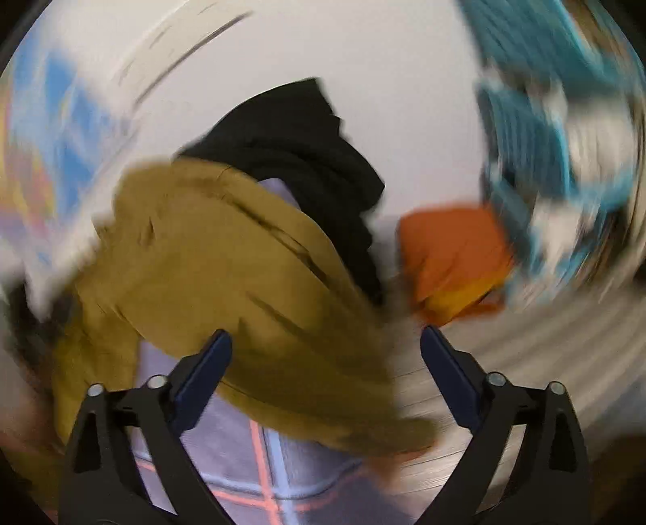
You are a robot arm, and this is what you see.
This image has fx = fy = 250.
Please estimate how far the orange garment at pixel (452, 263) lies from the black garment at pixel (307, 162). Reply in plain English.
The Euclidean distance from the orange garment at pixel (452, 263) to the black garment at pixel (307, 162) measures 415 millimeters.
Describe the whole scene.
A dark two-fingered gripper reaches towards a heap of fabric, with a large mustard piece and a black piece lying over something purple and plaid. An orange bundle sits to the right, near blue baskets stacked on one another. A pale wall is behind the heap, and a wood-look floor shows on the right.
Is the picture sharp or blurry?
Blurry, especially towards the edges.
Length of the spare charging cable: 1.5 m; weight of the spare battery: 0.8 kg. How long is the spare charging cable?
The spare charging cable is 1.5 m long.
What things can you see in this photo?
There are pieces of fabric in mustard, black, orange and purple plaid, some blue baskets, a pale wall, a wood-look floor, a colourful patch at the left and two dark gripper fingers.
